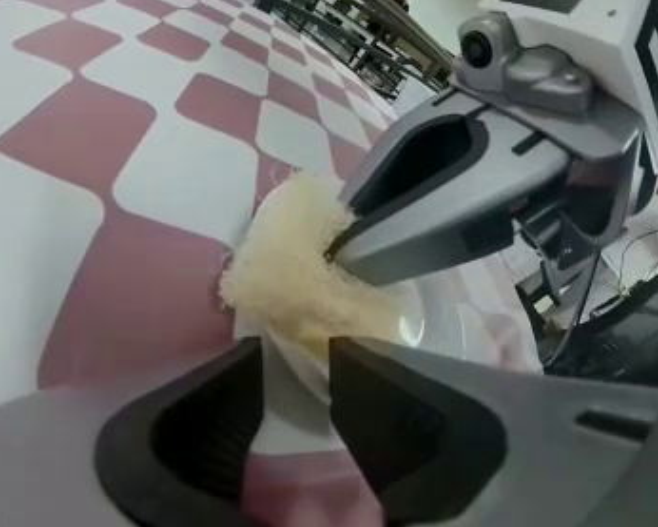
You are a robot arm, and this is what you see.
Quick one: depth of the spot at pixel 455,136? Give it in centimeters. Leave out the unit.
12.8
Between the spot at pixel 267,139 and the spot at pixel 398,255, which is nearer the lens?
spot at pixel 398,255
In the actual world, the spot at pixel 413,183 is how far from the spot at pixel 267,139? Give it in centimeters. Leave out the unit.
11.7
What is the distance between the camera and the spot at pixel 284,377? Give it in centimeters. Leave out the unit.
11.7
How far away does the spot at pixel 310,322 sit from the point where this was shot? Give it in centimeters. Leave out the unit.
11.6
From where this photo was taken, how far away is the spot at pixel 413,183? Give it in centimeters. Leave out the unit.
14.6
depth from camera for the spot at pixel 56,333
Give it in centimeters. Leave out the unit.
7.2
